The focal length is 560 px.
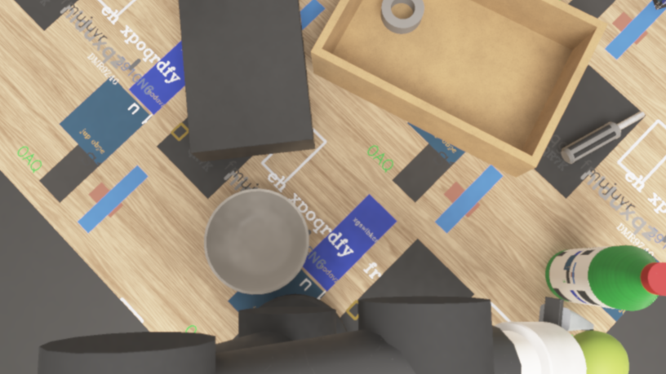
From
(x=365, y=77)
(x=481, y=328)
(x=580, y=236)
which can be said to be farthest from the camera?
(x=580, y=236)

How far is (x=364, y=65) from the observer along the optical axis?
2.443 feet

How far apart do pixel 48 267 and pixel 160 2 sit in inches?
36.09

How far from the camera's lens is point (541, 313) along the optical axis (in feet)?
1.83

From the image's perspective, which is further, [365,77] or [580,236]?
[580,236]

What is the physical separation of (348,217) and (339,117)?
0.13 meters

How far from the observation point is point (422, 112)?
2.200 feet

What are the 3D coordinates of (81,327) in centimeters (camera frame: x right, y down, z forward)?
(-62.6, 34.9, 137.4)

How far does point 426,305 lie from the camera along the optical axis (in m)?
0.39

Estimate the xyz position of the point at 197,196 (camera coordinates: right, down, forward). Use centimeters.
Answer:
(-17.7, 1.3, 72.5)

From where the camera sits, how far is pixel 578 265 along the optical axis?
613 mm

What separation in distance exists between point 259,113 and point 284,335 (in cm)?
27.6

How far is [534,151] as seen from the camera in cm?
65.5

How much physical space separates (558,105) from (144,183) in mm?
528

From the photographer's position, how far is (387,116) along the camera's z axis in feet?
2.42

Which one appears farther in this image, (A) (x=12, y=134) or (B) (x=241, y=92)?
(A) (x=12, y=134)

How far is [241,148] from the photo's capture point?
682mm
